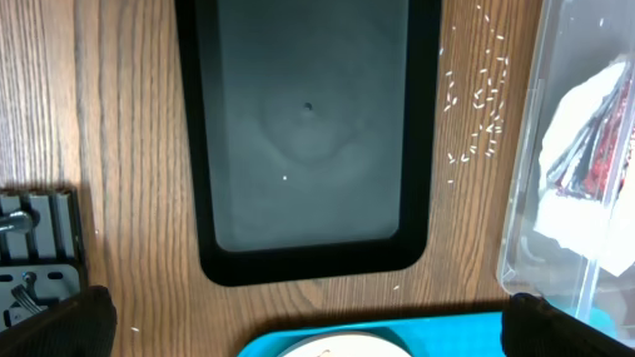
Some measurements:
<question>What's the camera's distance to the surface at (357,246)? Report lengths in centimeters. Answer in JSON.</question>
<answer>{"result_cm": 37.9}</answer>
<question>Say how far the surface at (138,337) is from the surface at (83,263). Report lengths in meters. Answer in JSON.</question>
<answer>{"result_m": 0.086}</answer>
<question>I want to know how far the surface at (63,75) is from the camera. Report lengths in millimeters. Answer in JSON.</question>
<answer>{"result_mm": 294}</answer>
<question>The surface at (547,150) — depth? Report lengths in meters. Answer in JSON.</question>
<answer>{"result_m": 0.364}</answer>
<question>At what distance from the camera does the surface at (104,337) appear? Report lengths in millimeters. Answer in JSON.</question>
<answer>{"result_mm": 93}</answer>
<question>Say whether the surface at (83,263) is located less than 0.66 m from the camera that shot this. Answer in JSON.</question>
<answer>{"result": true}</answer>
